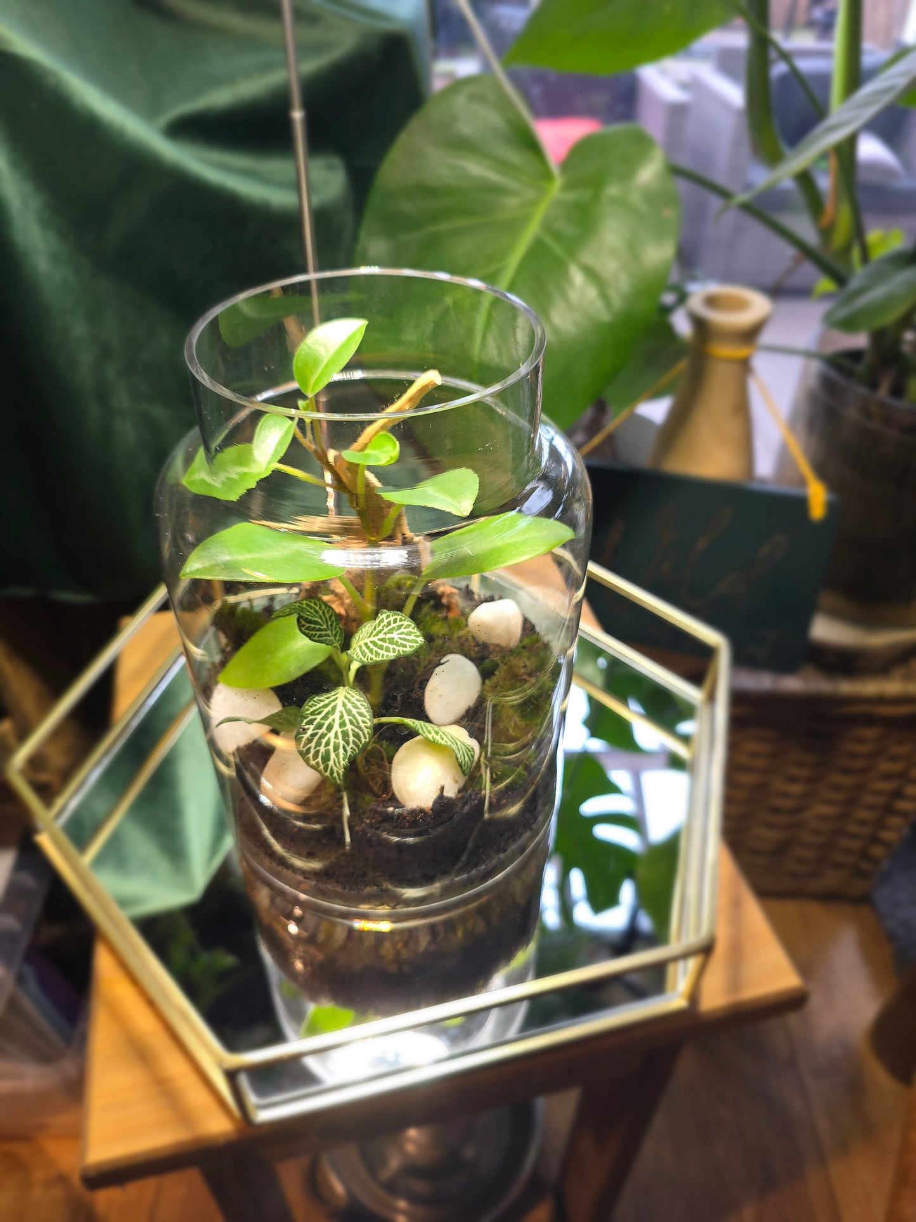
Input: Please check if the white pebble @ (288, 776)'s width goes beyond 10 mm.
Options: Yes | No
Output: Yes
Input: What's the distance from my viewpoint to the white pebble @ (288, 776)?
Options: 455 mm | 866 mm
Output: 455 mm
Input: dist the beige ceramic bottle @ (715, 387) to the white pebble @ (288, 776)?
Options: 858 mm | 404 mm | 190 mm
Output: 404 mm
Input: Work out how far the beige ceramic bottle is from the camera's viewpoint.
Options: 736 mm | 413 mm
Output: 736 mm
